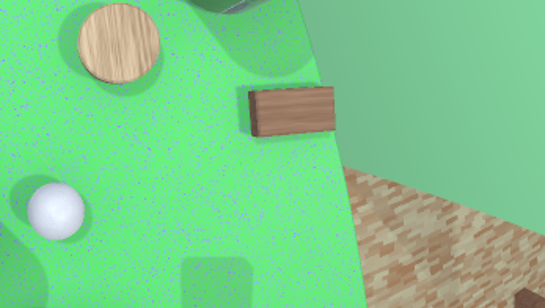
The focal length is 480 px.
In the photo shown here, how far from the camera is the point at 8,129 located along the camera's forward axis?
258 millimetres

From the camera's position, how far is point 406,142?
0.799 metres

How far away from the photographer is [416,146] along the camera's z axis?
774 mm

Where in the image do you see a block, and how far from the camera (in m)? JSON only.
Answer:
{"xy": [291, 110], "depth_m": 0.311}

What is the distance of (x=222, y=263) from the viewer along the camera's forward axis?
1.058 feet

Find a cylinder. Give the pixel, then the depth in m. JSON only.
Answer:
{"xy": [118, 43], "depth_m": 0.258}

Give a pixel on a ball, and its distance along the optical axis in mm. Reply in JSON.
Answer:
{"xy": [55, 211], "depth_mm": 244}

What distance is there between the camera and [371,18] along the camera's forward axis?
766mm
